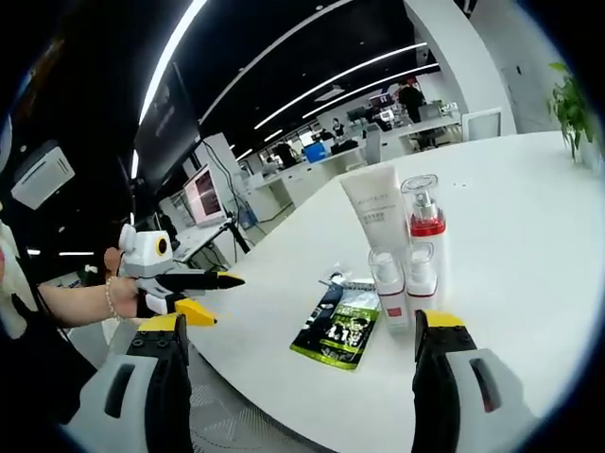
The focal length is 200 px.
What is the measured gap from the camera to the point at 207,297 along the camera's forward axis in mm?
539

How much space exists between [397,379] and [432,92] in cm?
698.3

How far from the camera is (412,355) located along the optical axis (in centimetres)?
16.6

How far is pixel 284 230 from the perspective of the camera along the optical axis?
0.759 meters

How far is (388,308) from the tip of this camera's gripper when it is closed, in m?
0.101

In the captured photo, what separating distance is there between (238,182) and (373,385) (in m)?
4.196

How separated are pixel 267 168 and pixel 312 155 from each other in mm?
1928

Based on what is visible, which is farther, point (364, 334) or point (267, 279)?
point (267, 279)

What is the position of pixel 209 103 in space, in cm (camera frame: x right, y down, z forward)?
(-170.5, -234.7, 296.9)

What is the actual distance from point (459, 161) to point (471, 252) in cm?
52.9

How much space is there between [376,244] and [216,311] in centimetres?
42.9

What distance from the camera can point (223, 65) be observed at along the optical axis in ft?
6.869

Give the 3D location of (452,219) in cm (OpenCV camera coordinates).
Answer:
(31.9, -1.7, 32.9)

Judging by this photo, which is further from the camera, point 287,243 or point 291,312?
point 287,243

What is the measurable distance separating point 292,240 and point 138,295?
483 millimetres

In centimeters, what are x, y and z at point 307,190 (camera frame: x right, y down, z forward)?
(12.2, -57.0, 302.9)

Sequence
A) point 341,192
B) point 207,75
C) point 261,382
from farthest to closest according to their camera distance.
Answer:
point 207,75
point 341,192
point 261,382

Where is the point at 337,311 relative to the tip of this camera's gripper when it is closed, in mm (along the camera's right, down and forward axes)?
(48, 76, 159)

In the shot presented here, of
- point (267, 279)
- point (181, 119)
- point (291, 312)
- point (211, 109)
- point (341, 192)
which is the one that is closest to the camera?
point (291, 312)

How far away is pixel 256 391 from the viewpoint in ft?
0.671

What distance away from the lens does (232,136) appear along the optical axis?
5028 mm

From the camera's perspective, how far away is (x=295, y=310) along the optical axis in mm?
341

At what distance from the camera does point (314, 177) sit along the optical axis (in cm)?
283.4

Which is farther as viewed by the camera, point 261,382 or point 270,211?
point 270,211

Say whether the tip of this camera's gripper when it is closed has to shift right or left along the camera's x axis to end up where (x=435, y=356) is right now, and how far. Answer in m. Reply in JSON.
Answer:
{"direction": "right", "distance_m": 0.041}

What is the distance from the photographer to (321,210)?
765mm

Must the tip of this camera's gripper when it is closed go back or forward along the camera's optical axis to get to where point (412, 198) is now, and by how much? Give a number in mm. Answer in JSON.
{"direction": "forward", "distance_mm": 40}
